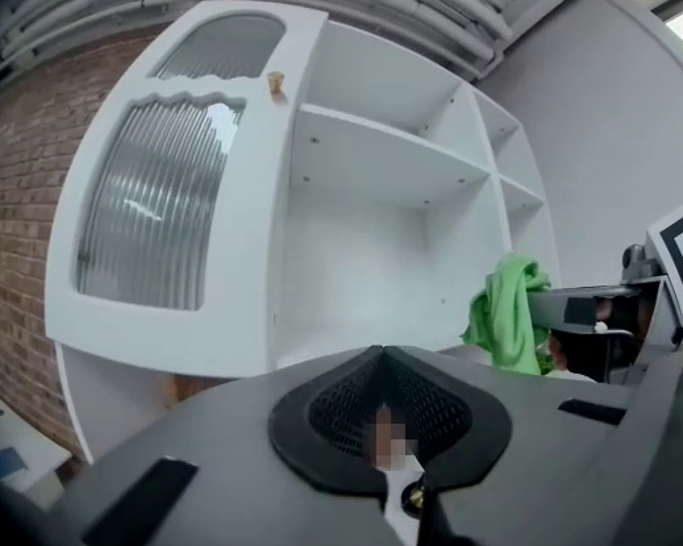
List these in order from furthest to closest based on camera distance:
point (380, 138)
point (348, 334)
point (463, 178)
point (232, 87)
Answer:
point (348, 334) → point (463, 178) → point (380, 138) → point (232, 87)

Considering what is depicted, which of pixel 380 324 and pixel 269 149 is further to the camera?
pixel 380 324

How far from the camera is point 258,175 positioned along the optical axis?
187mm

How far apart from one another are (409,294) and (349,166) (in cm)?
34.8

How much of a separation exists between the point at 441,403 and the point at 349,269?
1.347ft

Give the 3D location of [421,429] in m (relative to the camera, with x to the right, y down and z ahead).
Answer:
(0.034, 0.074, 0.076)

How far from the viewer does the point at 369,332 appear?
470 millimetres

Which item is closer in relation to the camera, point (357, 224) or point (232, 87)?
point (232, 87)

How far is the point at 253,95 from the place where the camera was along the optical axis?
0.185 meters

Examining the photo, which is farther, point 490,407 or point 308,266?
point 308,266

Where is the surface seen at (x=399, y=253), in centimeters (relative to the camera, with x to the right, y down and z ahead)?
(15.2, -5.1, 50.5)

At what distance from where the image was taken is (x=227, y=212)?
0.179 metres

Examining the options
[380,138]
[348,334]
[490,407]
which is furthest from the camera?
[348,334]

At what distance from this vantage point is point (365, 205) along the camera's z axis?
1.607 ft

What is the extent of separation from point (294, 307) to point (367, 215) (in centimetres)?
28.4

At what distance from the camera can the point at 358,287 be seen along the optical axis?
1.550 feet

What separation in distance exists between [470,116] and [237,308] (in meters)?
0.607

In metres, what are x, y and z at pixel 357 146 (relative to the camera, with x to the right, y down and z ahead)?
(0.021, -0.209, 0.291)

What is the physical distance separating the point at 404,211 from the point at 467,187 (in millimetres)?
186

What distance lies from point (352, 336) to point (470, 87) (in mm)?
745

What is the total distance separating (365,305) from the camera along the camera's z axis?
1.553ft

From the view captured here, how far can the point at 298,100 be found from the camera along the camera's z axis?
0.210m

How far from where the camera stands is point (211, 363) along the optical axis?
16.9 centimetres
